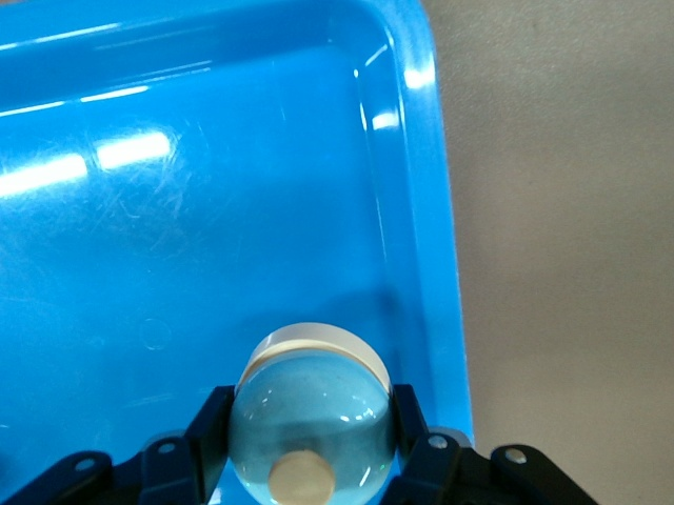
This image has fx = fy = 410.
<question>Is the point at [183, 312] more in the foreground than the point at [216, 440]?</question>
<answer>No.</answer>
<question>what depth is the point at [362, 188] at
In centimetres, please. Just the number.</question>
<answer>17</answer>
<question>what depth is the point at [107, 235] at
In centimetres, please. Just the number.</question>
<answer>18</answer>
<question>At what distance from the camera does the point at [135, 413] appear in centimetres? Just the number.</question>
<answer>21</answer>
